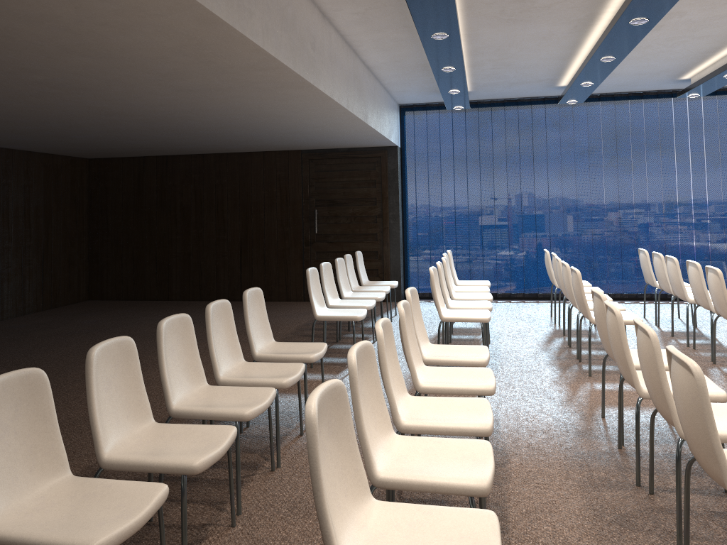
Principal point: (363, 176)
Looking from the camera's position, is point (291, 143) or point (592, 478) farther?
point (291, 143)

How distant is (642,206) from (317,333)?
532cm

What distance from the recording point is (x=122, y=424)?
274cm

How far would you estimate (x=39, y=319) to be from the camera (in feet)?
29.0

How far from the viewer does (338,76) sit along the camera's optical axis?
5877 mm

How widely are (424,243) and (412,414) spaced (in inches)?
275

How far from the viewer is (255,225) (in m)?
10.2

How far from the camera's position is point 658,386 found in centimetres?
277

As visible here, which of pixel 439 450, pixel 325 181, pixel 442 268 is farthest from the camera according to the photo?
pixel 325 181

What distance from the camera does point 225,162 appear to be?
10392 millimetres

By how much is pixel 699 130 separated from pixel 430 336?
5.38m

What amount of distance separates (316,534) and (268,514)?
310mm

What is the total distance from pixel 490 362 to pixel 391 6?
3.36m

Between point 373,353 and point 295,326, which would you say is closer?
point 373,353

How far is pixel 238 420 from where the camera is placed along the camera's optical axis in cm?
304

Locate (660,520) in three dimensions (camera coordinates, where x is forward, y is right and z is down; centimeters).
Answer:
(284, 136, 157)

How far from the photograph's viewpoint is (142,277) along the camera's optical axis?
34.7 ft

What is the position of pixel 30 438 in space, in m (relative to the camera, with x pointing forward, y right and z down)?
(2.25, -1.20, 0.95)

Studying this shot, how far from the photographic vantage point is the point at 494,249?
9.74 metres

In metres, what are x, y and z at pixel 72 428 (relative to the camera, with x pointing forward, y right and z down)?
(4.24, -1.98, 1.72)

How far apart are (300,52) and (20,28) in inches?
75.2

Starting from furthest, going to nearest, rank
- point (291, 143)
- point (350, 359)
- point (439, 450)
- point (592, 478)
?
point (291, 143), point (592, 478), point (439, 450), point (350, 359)

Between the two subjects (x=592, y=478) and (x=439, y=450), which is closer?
(x=439, y=450)
